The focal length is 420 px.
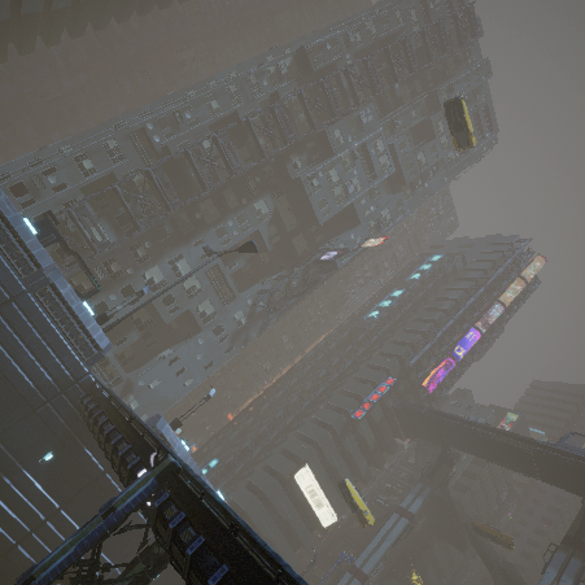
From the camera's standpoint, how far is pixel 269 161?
48.8m

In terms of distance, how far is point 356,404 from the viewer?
5529 cm

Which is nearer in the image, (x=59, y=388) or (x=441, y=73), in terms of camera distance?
(x=59, y=388)

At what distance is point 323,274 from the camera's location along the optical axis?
51.8m

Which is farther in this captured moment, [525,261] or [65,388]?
[525,261]

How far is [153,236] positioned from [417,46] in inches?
1879

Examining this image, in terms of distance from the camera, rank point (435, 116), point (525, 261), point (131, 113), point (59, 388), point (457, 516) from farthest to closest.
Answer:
point (525, 261)
point (435, 116)
point (457, 516)
point (131, 113)
point (59, 388)

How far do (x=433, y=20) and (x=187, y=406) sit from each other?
7151cm

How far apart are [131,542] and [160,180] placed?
3002 centimetres

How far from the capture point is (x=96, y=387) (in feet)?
76.6

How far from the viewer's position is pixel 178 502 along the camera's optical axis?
1279 cm

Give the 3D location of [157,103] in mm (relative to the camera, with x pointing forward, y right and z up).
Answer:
(43700, -14262, 19597)

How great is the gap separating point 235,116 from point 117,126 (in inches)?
486

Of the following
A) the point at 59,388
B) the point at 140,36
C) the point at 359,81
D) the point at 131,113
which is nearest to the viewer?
the point at 59,388

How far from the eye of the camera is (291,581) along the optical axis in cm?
961

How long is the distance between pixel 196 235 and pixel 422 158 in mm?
36805

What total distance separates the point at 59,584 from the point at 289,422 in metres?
36.1

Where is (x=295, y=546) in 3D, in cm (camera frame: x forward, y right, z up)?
(5166, 22, -3296)

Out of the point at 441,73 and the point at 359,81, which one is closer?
the point at 359,81

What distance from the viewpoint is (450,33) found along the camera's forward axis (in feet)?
215

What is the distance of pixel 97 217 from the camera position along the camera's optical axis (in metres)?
38.9

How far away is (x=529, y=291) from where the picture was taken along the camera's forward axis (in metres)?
77.6

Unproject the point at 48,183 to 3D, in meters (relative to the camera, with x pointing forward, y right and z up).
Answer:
(35.05, -21.28, 9.38)
